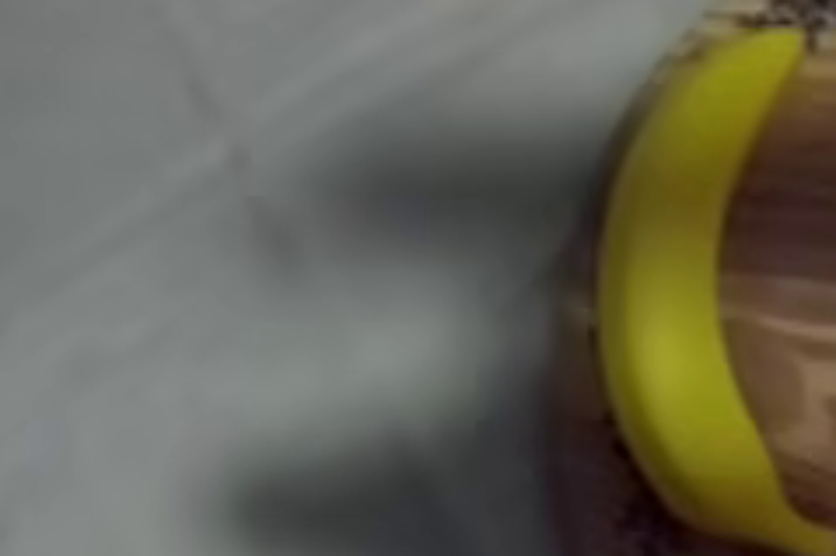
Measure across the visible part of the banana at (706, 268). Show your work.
Real size ≈ 12.8 cm
Edges: (690, 62), (727, 536)
Size in the image = √((727 − 690)² + (536 − 62)²) = 475 px
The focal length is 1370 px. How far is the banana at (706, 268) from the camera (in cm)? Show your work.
Depth = focal length × real size / size in the image = 1370 × 12.8 / 475 = 36.9 cm
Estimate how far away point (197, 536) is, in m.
0.388
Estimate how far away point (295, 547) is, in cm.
38.5
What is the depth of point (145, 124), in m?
0.400
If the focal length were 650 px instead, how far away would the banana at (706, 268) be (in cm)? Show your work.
Depth = focal length × real size / size in the image = 650 × 12.8 / 475 = 17.5 cm
